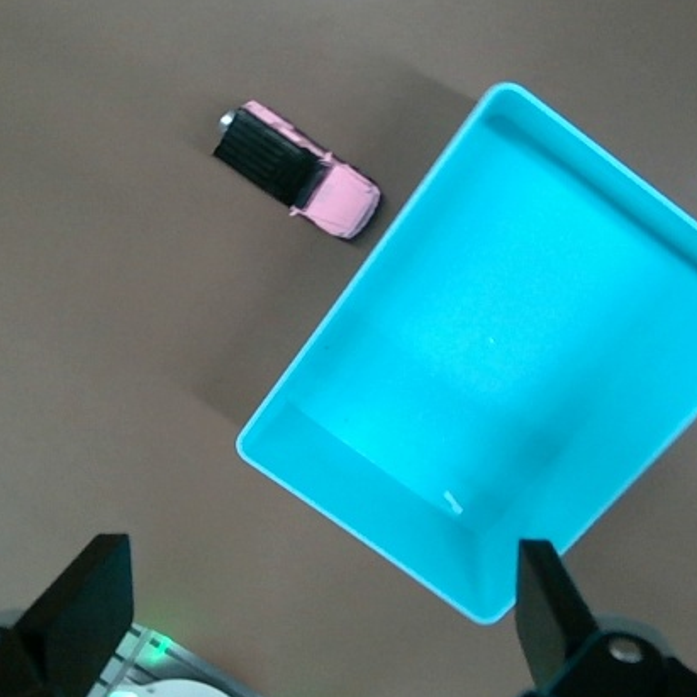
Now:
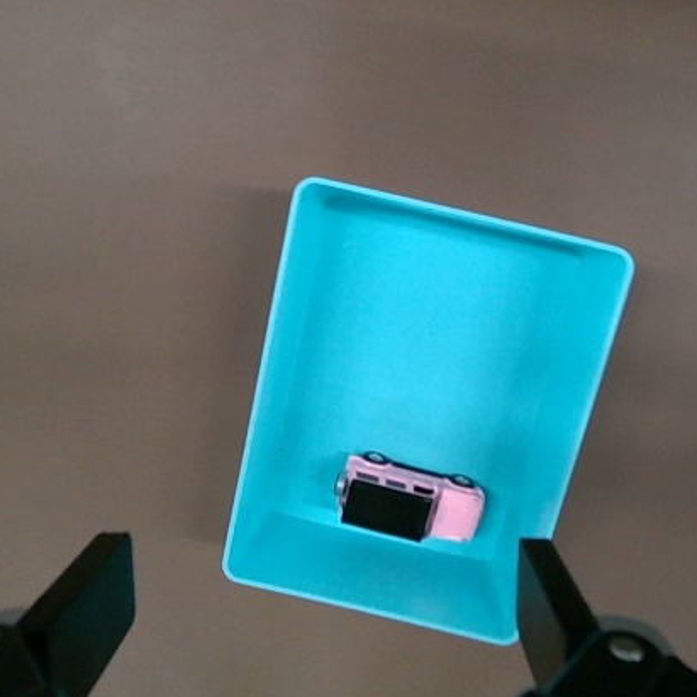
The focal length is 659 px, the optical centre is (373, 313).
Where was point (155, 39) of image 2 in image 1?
out of view
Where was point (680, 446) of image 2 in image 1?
out of view
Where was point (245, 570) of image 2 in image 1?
[253, 452]
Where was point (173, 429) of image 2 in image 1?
[224, 282]
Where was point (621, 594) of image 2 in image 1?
hidden
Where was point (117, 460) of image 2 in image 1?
[153, 288]
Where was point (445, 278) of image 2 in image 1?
[568, 248]
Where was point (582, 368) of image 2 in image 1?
[680, 395]
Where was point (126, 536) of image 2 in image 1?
on the gripper
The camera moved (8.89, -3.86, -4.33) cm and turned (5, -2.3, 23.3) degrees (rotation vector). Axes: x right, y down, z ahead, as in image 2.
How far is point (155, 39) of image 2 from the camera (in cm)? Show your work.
Same point in image 1: out of view, so can't triangulate
Estimated depth ≈ 54.1 cm
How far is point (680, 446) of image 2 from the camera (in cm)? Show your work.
Same point in image 1: out of view, so can't triangulate
Estimated depth ≈ 57.5 cm
